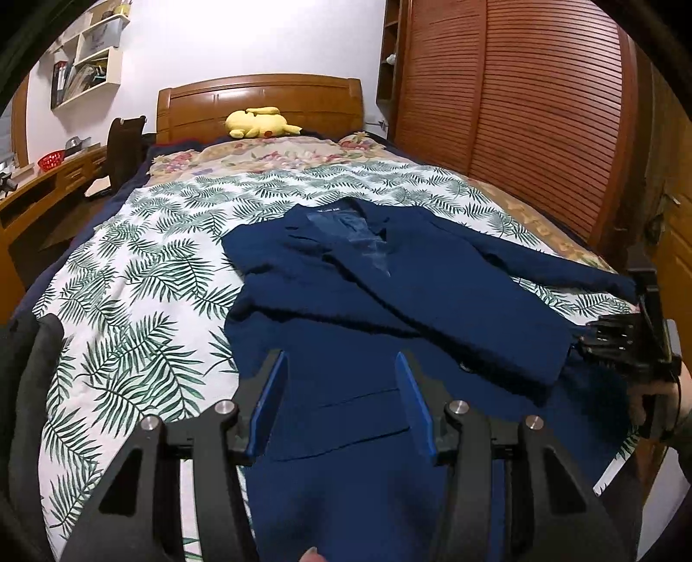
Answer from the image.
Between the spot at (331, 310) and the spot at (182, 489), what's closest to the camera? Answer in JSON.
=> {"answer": "spot at (182, 489)"}
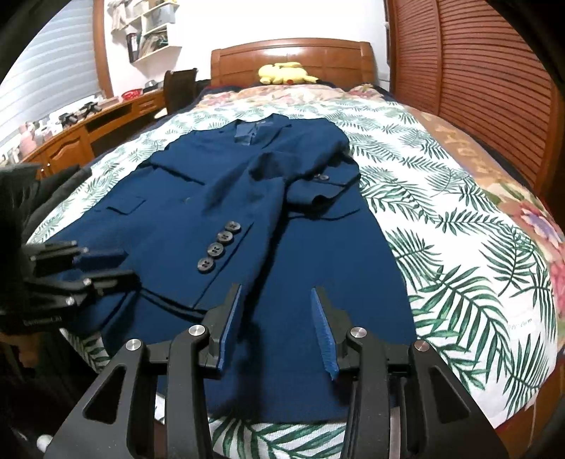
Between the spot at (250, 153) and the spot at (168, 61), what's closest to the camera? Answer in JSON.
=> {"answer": "spot at (250, 153)"}
